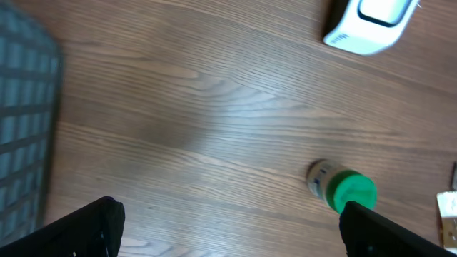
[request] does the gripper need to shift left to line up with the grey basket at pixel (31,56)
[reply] Yes.
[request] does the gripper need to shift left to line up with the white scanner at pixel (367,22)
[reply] No.
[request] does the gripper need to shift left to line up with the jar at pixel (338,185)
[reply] No.
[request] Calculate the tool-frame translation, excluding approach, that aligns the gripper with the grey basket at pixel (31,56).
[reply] 20.5 cm left, 3.5 cm up.
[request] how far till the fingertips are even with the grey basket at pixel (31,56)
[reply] 17.5 cm.
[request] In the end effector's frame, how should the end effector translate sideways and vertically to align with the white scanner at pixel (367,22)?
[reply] 18.9 cm right, 6.5 cm up.
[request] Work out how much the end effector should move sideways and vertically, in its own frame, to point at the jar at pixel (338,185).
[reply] 15.1 cm right, 13.8 cm down.
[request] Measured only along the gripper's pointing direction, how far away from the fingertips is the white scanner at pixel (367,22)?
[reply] 27.7 cm.
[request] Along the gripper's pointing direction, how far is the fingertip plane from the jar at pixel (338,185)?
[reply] 18.2 cm.
